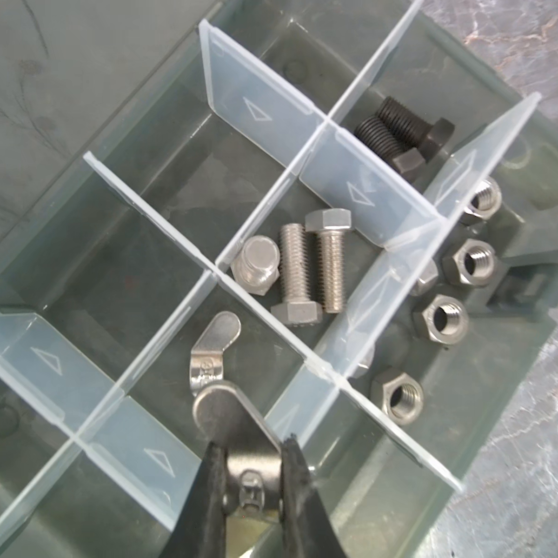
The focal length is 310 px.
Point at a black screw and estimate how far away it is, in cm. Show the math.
Location: (422, 134)
Opposite edges: (384, 100), (443, 145)
Apparent size = sqrt((443 - 384)^2 + (145 - 100)^2) = 74 px
True size: about 3.9 cm
Distance = focal length * true size / apparent size = 310 * 3.9 / 74 = 16.3 cm
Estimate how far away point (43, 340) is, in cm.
14.3
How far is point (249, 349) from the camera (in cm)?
16.6
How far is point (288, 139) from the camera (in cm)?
15.2
